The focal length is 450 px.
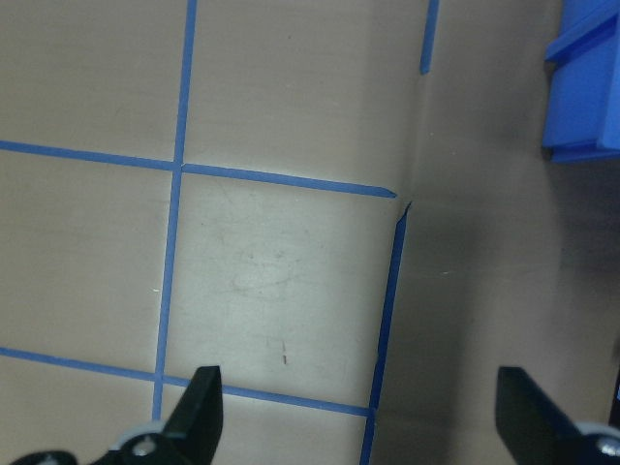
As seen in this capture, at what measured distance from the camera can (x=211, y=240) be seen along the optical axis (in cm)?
47.8

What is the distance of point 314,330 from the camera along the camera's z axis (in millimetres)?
478

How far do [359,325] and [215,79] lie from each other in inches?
11.63

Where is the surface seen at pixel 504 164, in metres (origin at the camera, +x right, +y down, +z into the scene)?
(0.187, -0.068, 0.441)

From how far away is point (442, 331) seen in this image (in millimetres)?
465

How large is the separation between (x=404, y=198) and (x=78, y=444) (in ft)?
1.527

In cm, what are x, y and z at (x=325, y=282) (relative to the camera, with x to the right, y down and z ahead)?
(1.3, 5.2, 47.1)

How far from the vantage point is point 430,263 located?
0.458m

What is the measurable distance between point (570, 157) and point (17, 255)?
57.4 cm

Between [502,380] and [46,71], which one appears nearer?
[502,380]

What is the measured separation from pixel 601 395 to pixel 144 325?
0.487 m

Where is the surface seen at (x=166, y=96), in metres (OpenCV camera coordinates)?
(-0.153, -0.142, 0.465)

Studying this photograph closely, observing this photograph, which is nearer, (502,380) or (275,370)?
(502,380)

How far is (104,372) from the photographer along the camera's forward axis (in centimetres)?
50.6

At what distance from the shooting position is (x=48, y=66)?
47.3cm

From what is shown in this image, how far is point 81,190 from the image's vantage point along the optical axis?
0.485m

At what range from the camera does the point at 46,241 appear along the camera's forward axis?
0.495 metres

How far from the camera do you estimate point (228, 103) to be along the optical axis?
1.509 feet

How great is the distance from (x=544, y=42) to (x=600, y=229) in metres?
0.189

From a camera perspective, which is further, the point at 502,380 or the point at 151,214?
the point at 151,214

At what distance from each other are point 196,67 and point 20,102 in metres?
0.198
